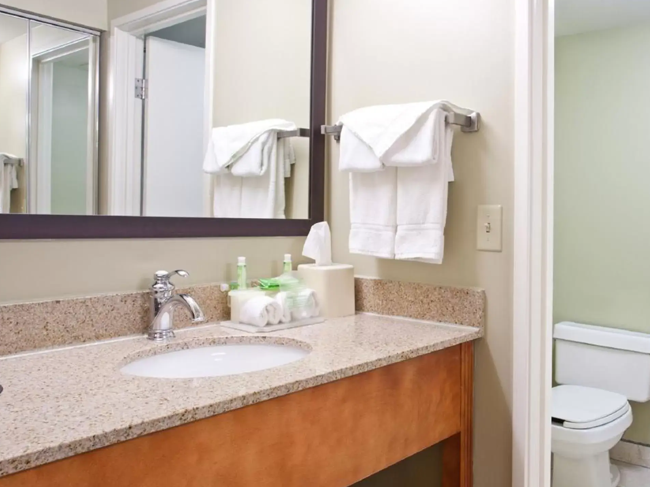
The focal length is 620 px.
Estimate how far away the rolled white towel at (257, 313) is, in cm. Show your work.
Opposite edges: (239, 314), (281, 314)
Actual size ≈ 10.5 cm
Size in the image = 281 − 239 = 42 px
Depth = focal length × actual size / size in the image = 620 × 10.5 / 42 = 155.0 cm
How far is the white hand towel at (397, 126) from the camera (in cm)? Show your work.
Opposite edges: (339, 122), (471, 111)
Actual size ≈ 34.3 cm
Size in the image = √((471 − 339)² + (122 − 111)²) = 132 px
Depth = focal length × actual size / size in the image = 620 × 34.3 / 132 = 161.1 cm
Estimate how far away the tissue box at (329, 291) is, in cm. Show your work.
Opposite edges: (297, 275), (354, 275)
Actual size ≈ 15.7 cm
Size in the image = 354 − 297 = 57 px
Depth = focal length × actual size / size in the image = 620 × 15.7 / 57 = 170.8 cm
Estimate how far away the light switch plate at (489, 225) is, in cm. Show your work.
Opposite edges: (489, 204), (489, 251)
Actual size ≈ 12.0 cm
Size in the image = 251 − 204 = 47 px
Depth = focal length × actual size / size in the image = 620 × 12.0 / 47 = 158.3 cm
